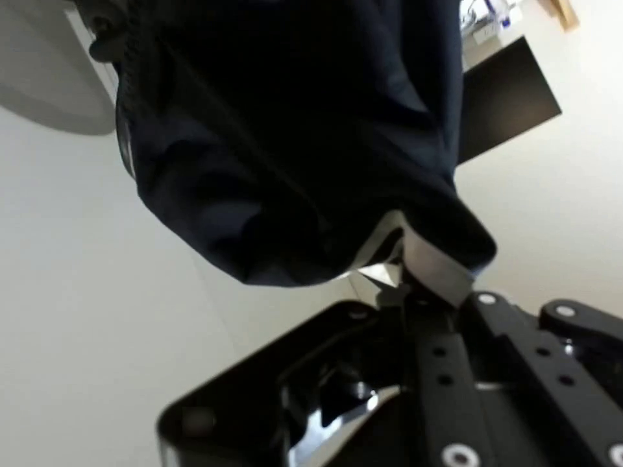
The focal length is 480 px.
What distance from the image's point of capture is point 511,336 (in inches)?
3.98

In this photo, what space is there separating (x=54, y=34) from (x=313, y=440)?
223.3 centimetres

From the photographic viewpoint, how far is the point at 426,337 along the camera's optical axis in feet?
0.33

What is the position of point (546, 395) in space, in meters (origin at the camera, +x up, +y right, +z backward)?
(-0.029, 0.042, -0.083)

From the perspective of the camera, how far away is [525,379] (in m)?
0.09

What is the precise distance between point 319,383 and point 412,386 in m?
0.03

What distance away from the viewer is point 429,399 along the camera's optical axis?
0.265ft

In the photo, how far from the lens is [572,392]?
82mm

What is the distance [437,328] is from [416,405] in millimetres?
29

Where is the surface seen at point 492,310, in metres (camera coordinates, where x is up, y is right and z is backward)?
(-0.020, 0.047, -0.120)

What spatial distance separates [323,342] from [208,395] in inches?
1.07

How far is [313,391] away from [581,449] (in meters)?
0.05

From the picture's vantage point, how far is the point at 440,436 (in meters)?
0.07

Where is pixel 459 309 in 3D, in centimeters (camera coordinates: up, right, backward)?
(-2.1, 4.1, -12.9)

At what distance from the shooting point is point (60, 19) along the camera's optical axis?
2.00 metres

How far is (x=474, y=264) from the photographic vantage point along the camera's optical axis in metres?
0.14

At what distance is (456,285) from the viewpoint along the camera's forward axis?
0.13 metres
